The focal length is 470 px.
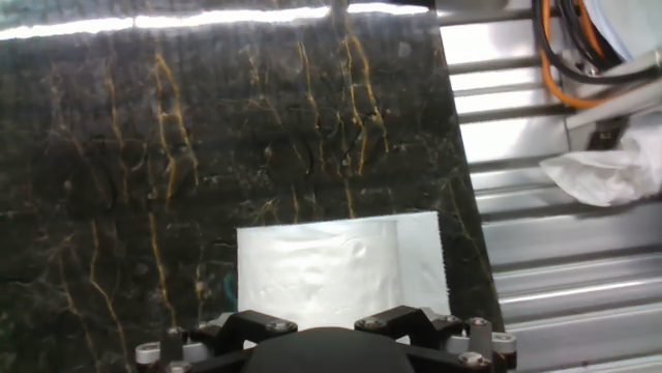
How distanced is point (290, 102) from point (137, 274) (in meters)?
0.165

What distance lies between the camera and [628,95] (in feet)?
0.968

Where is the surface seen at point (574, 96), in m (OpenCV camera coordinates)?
(0.180, -0.064, 0.352)

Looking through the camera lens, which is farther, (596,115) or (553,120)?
(553,120)

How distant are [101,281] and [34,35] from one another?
18.5 cm

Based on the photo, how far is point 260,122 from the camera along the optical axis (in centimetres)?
34.7

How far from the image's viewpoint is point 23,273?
12.80 inches

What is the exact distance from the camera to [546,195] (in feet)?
1.179

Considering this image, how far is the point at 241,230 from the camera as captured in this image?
0.270 meters

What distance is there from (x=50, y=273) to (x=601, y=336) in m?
0.402

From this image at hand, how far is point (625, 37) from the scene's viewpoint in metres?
0.343

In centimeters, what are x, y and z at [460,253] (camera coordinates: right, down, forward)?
(9.4, 5.3, 34.8)

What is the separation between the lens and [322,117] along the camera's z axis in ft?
1.152

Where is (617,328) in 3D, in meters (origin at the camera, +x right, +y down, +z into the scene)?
(0.213, 0.110, 0.354)

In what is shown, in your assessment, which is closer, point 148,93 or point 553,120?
point 148,93

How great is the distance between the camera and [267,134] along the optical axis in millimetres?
347

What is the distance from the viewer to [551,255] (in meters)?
0.355

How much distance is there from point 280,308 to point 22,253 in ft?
0.674

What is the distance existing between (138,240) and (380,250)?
180 millimetres

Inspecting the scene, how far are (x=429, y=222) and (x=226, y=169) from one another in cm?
15.6
